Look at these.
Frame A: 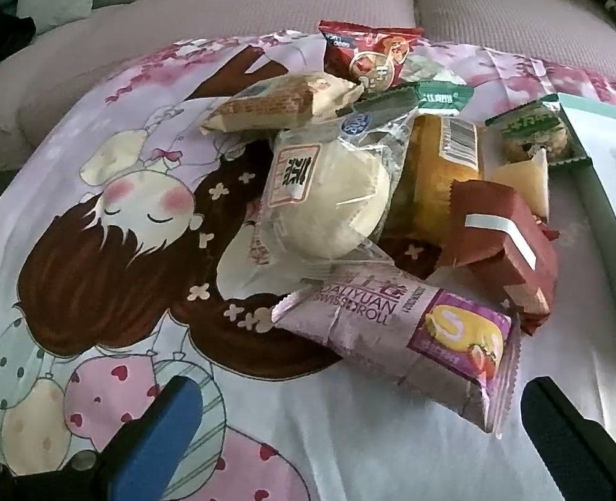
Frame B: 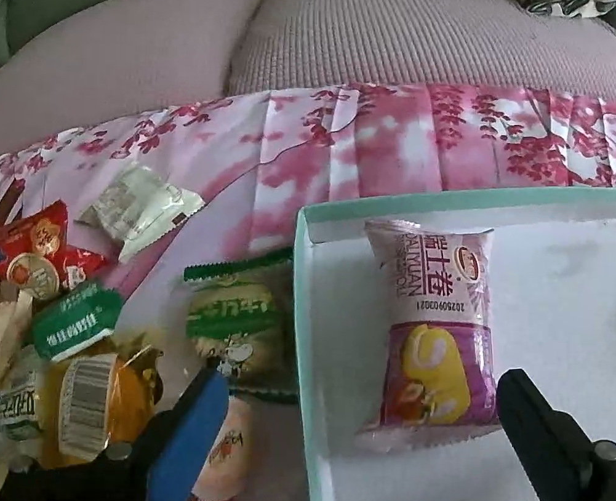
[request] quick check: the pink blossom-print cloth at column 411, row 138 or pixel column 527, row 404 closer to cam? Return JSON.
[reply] {"answer": "pixel column 527, row 404"}
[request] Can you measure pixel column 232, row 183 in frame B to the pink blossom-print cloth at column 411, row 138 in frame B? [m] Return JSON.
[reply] {"answer_m": 0.123}
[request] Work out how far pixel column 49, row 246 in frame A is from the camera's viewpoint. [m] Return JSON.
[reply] {"answer_m": 0.231}
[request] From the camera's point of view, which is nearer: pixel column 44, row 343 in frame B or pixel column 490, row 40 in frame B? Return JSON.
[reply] {"answer": "pixel column 44, row 343 in frame B"}
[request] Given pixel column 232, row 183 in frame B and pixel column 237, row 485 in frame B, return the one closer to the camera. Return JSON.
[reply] {"answer": "pixel column 237, row 485 in frame B"}
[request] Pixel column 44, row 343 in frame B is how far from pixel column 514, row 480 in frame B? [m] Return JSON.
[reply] {"answer_m": 0.225}
